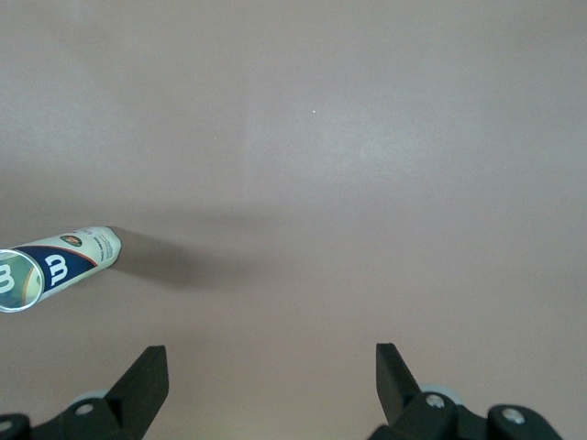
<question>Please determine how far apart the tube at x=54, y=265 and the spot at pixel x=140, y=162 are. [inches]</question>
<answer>roughly 8.8 inches</answer>
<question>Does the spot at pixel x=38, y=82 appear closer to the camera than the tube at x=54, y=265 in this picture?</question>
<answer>no</answer>
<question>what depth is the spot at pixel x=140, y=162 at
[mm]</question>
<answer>roughly 594 millimetres</answer>
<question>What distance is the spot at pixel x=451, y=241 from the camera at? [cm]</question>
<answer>roughly 61.3 centimetres</answer>
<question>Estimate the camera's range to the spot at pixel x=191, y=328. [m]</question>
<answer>roughly 0.630 metres</answer>
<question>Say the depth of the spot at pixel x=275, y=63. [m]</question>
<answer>roughly 0.575 metres</answer>
